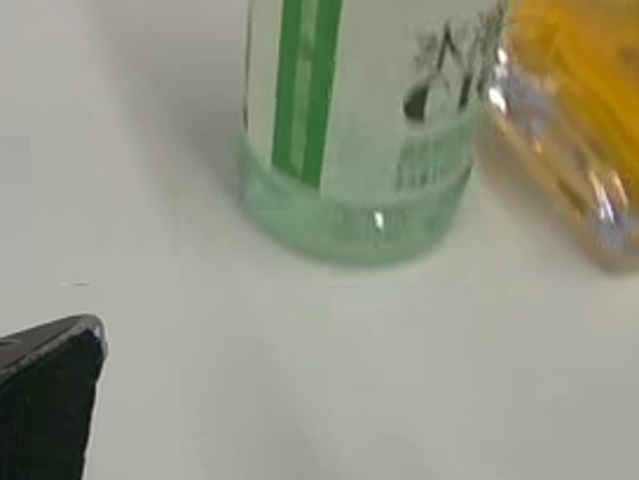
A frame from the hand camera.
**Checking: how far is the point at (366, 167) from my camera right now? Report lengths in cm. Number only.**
21.5

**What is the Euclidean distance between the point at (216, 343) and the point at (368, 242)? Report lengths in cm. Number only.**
4.7

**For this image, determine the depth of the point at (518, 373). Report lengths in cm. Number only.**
21.3

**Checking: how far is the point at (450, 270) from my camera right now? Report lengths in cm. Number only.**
23.5

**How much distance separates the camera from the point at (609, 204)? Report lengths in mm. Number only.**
239

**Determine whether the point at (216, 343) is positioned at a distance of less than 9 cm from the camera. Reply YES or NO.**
NO

